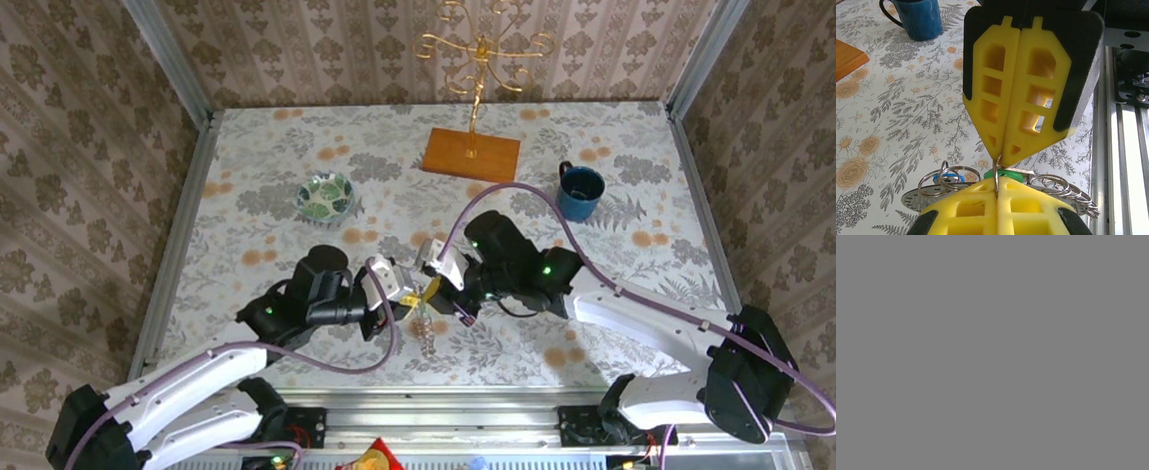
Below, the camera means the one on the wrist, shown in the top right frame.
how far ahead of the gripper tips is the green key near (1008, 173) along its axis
0.8cm
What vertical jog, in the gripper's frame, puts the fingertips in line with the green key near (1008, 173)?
up by 0.2cm
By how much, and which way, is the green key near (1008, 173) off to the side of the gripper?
right by 0.6cm
